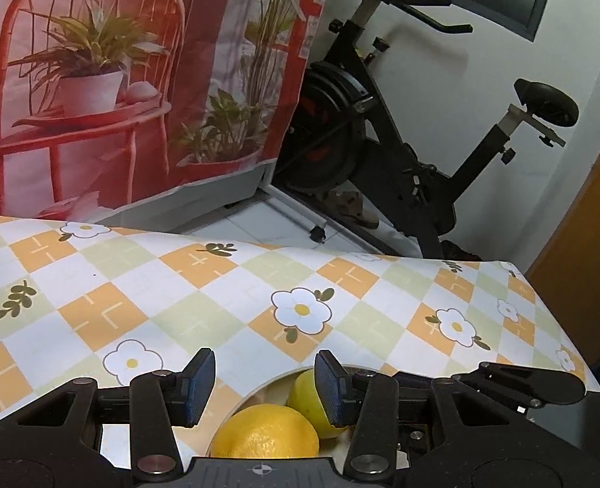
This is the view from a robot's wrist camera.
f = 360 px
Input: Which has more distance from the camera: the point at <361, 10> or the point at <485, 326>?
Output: The point at <361, 10>.
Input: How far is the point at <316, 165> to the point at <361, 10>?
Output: 0.593 metres.
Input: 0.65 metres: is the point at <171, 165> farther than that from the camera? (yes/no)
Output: Yes.
